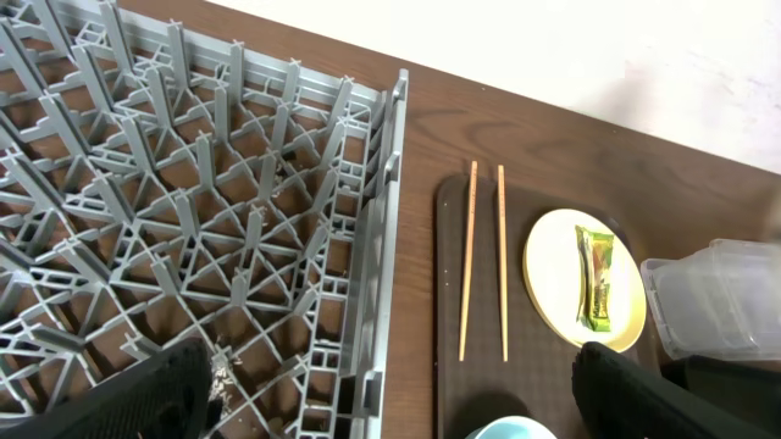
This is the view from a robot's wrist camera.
What direction, left or right, puts the gripper in line with the wooden chopstick located at x=472, y=174? Tell me briefly.
Answer: The answer is right.
What direction, left or right, puts the gripper in line with the grey dish rack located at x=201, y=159? Tell me briefly.
Answer: The answer is left.
Tell me how much farther the gripper must advance to line up with the grey dish rack. Tell me briefly.
Answer: Something like 255 mm.
